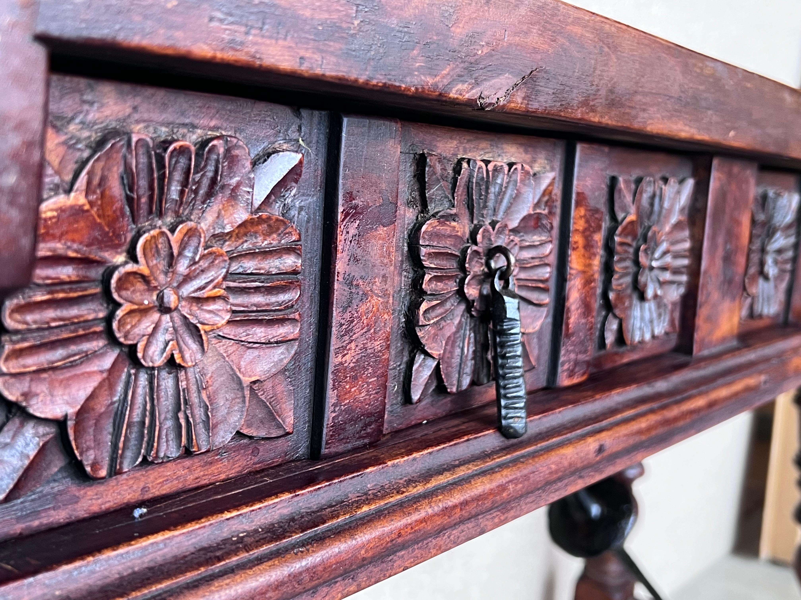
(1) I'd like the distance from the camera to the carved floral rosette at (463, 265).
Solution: 319 mm
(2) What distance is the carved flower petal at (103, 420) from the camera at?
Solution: 250 mm
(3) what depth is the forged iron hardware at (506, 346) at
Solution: 318 mm
